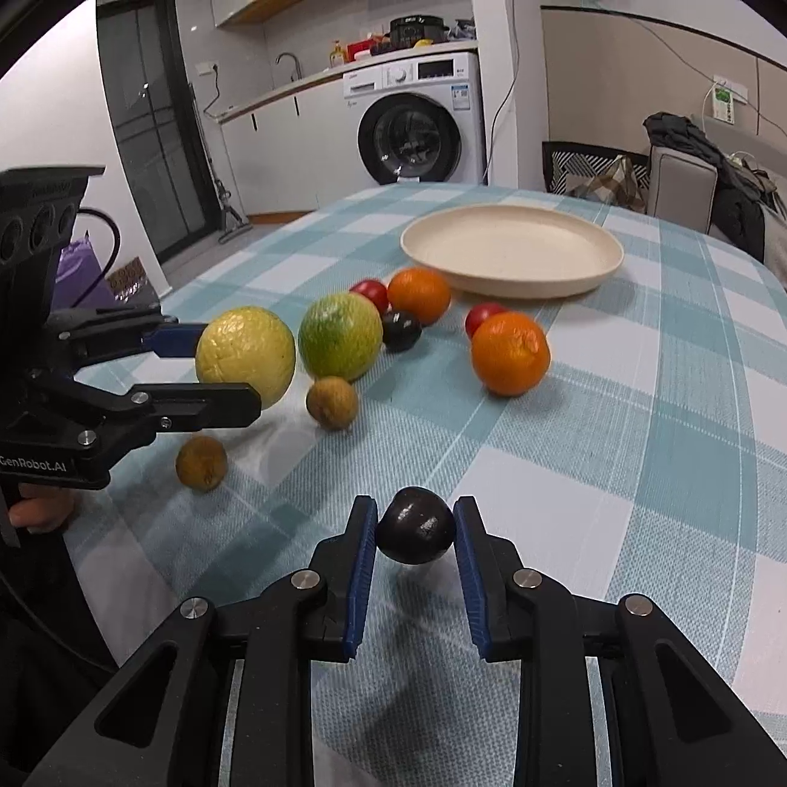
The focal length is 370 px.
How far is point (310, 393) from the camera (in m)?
0.16
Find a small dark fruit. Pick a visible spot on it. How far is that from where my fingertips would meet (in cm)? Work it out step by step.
Where the fingertips would meet: pixel (415, 519), depth ≈ 12.9 cm
Small dark fruit: pixel (416, 525), depth ≈ 10.7 cm
Ahead = object depth - fingertip depth = 10.7 - 12.9 = -2.2 cm
Right of the fingertips ≈ 0.0 cm
Down from the fingertips ≈ -0.4 cm
Distance = √(ahead² + right² + down²) = √((-2.2)² + 0.0² + (-0.4)²) = 2.2 cm
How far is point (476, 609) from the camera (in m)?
0.07
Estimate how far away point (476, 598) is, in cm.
7.6
